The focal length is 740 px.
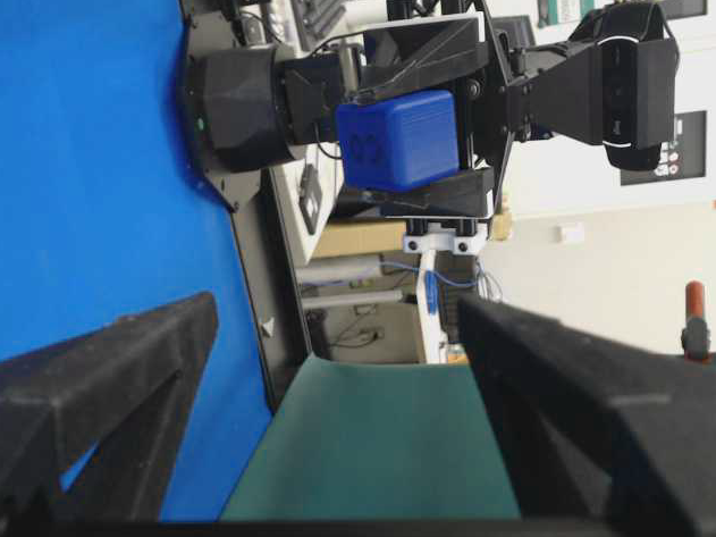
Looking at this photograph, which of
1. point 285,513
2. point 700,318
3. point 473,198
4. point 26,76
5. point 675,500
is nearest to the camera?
point 675,500

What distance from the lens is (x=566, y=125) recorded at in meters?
0.41

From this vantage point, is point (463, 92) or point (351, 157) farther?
point (463, 92)

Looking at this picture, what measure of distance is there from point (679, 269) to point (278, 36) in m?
2.31

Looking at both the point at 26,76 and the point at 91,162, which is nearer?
the point at 26,76

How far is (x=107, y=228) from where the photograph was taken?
0.57 m

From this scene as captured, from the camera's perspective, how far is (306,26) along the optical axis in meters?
1.30

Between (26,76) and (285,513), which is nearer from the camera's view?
(26,76)

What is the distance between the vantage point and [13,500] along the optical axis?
0.08 metres

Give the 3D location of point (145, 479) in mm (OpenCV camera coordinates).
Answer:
(-34, 34, 119)

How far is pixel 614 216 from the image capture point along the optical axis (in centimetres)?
292.8

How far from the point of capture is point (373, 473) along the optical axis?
76.8 centimetres

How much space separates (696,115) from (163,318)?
2939 mm

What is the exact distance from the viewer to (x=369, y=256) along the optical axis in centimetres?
253.5

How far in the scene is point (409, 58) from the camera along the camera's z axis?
0.34 m

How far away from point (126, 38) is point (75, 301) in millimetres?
232

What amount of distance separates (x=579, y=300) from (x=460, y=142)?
2.78m

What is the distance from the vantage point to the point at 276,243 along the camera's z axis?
917 millimetres

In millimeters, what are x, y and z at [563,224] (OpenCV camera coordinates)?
(825, -178, 2973)

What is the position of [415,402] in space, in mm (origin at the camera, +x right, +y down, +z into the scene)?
(70, 162, 889)

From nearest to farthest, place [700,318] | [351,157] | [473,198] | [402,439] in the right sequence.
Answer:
[351,157]
[473,198]
[402,439]
[700,318]

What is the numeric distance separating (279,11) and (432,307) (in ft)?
4.53

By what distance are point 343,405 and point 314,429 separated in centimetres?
5.9
